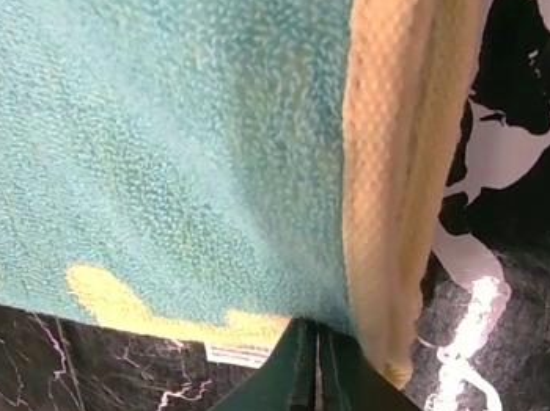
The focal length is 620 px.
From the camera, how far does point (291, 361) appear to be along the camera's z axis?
0.356 feet

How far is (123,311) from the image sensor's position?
0.163 m

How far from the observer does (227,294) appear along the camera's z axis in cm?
14.2

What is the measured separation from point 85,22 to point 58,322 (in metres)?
0.121

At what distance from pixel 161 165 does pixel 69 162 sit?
0.027 meters

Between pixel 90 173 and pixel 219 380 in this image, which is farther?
pixel 219 380

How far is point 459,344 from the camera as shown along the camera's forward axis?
13.9cm

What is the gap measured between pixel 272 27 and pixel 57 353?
16.7 centimetres

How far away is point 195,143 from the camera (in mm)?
123

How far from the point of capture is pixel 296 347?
116 millimetres

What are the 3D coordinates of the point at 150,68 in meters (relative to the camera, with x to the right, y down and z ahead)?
(-0.023, -0.025, 0.119)

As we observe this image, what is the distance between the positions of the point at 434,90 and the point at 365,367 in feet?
0.159

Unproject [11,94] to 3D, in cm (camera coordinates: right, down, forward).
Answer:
(-5.8, -2.4, 14.3)

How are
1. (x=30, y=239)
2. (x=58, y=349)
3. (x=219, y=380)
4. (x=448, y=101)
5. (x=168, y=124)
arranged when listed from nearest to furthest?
1. (x=448, y=101)
2. (x=168, y=124)
3. (x=30, y=239)
4. (x=219, y=380)
5. (x=58, y=349)

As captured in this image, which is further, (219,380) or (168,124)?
(219,380)

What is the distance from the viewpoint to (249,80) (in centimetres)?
10.9

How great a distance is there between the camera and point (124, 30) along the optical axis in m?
0.118

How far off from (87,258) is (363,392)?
90 millimetres

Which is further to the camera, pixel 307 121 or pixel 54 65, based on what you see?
pixel 54 65

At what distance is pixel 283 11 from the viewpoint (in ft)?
0.325

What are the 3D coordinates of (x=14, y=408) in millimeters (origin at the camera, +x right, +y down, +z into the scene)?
(-113, 89, 271)

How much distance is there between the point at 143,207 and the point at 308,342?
0.048m

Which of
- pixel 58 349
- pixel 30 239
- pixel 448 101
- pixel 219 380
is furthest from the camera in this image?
pixel 58 349
